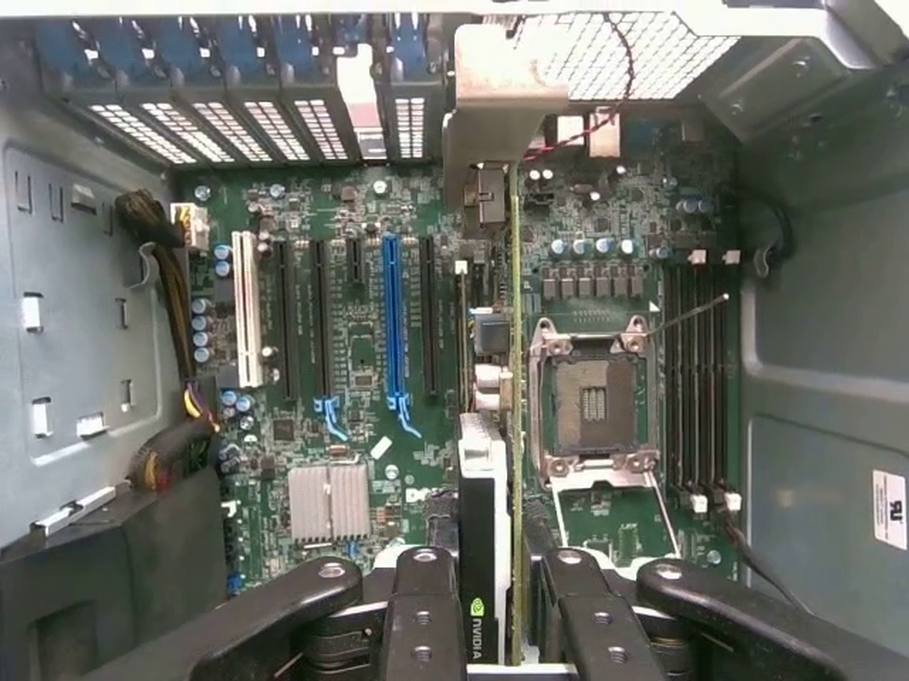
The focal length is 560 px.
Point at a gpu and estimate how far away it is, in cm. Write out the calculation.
Position in the image: (483, 475)
Endpoints: (459, 538), (510, 538)
Size in the image = 510 - 459 = 51 px
Physical size ~ 1.1 cm
Depth = focal length * physical size / size in the image = 560 * 1.1 / 51 = 12.1 cm
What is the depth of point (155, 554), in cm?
22.8
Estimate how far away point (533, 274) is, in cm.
32.9
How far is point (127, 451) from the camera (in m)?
0.26
